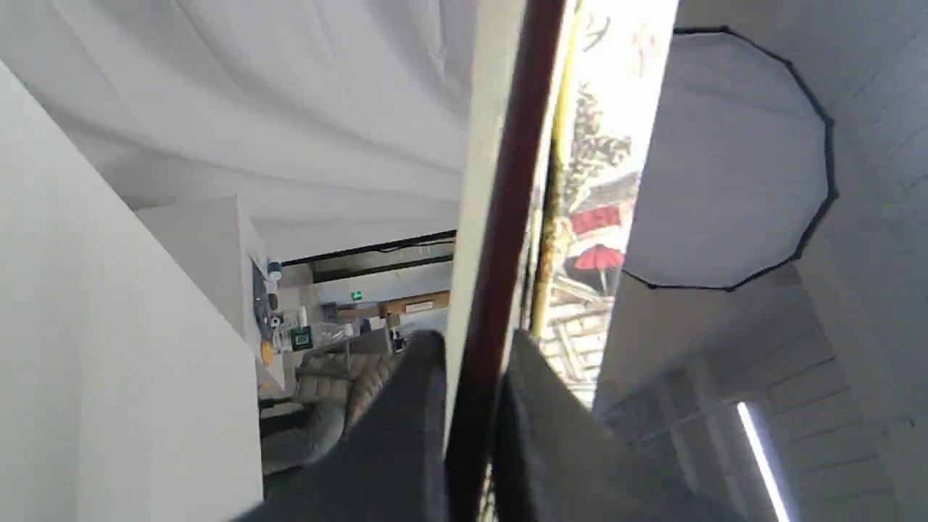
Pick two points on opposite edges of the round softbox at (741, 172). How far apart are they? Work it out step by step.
True span ≈ 80.2 cm
Endpoints: (716, 288), (768, 52)
Apparent span = √((768 - 716)² + (288 - 52)²) = 242 px
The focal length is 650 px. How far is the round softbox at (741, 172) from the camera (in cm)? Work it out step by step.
Distance = focal length · true span / apparent span = 650 · 80.2 / 242 = 215.4 cm
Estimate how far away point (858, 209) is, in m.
3.83
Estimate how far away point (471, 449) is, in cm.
9.4
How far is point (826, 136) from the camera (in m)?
2.10
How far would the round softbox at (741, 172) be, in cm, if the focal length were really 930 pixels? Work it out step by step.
Distance = focal length · true span / apparent span = 930 · 80.2 / 242 = 308.2 cm
